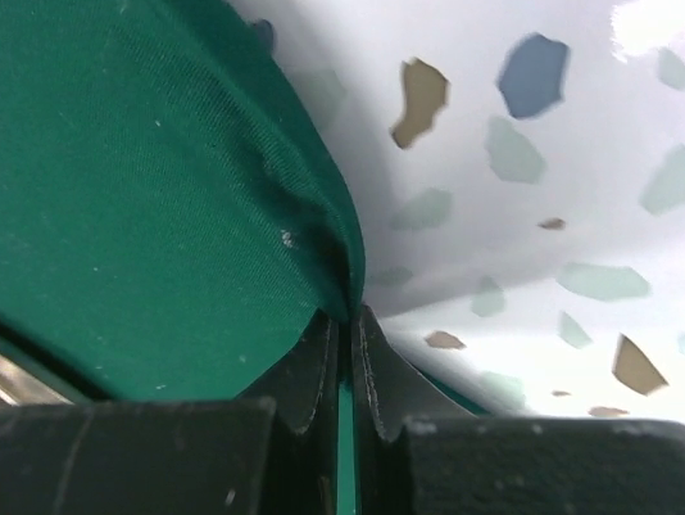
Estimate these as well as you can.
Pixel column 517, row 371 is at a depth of 5.9 in.
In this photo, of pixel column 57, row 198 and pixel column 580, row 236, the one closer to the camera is pixel column 580, row 236.
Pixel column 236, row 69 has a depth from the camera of 4.0 in.
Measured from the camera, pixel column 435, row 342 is 5.9 in away.
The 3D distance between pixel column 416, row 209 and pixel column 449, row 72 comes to 1.3 in.
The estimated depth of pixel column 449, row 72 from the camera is 3.7 in.
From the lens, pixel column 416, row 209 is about 4.6 in away.
